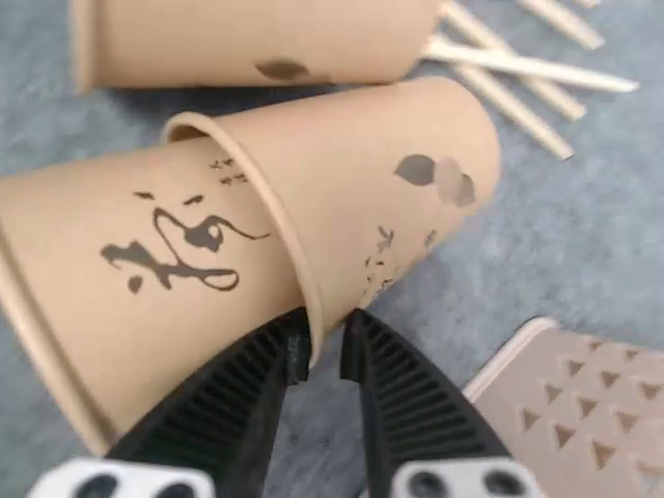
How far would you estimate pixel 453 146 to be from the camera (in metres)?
0.159

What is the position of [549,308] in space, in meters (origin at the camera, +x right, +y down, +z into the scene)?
(0.099, 0.028, 0.224)

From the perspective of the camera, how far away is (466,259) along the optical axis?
0.201 metres

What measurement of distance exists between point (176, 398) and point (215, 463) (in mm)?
17

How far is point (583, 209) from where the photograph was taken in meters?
0.230

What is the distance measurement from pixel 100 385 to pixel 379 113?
0.349 feet

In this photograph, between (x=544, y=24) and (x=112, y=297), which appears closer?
(x=112, y=297)

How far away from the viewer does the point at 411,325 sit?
7.53 inches

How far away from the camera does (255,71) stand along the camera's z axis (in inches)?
5.08

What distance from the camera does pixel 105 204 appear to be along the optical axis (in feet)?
0.346

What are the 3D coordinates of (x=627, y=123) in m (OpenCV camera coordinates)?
(0.145, -0.064, 0.239)

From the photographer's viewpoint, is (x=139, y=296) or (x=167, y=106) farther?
(x=167, y=106)

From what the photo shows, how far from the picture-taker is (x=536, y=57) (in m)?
0.210

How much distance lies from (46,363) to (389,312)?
4.81 inches

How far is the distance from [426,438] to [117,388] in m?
0.066

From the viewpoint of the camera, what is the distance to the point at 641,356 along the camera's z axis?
0.179 meters

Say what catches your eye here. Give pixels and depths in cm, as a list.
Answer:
- inner cup (115, 280): 10.2 cm
- outer cup (394, 186): 14.0 cm

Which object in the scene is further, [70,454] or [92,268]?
[70,454]
